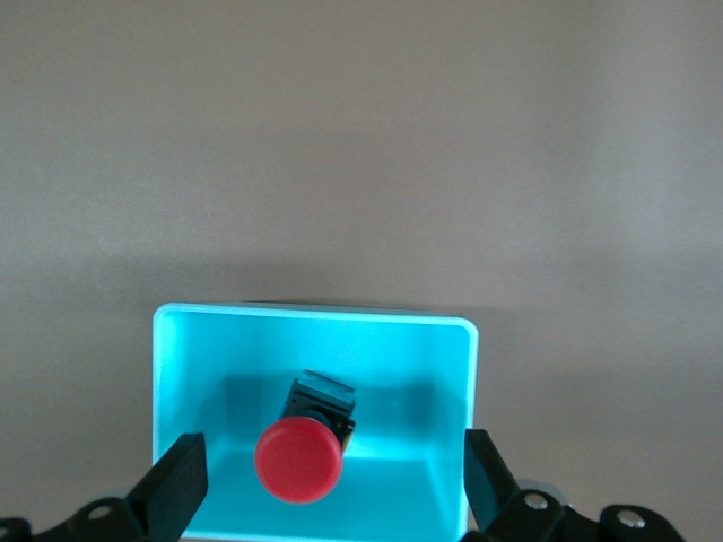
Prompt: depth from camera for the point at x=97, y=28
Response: about 256 millimetres

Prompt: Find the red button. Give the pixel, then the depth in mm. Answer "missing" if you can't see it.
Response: x=298, y=460, 187 millimetres

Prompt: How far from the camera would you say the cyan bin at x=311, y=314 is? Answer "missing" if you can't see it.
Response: about 195 millimetres

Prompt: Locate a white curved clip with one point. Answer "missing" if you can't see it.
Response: missing

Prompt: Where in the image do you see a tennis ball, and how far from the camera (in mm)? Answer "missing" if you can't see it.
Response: missing

